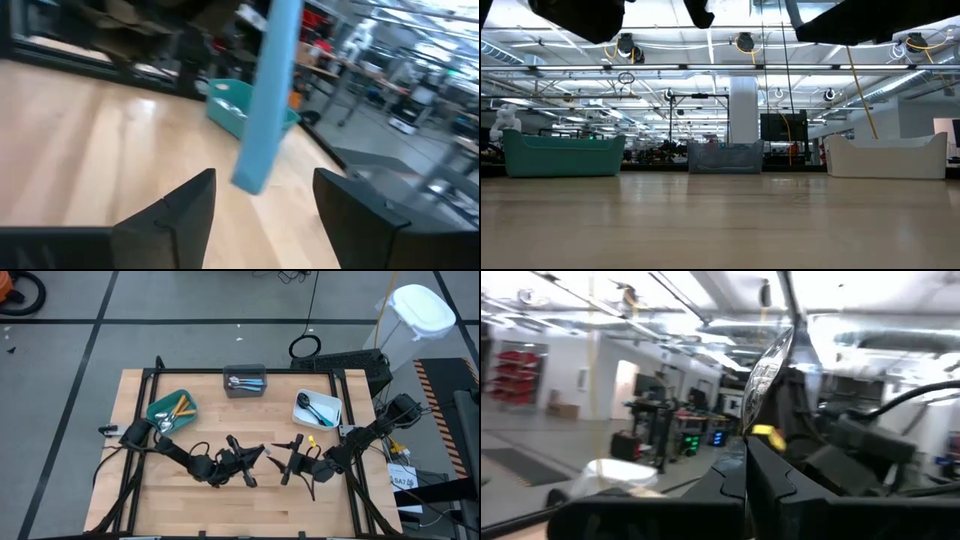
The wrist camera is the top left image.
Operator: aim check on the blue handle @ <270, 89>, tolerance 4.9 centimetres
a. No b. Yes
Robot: b
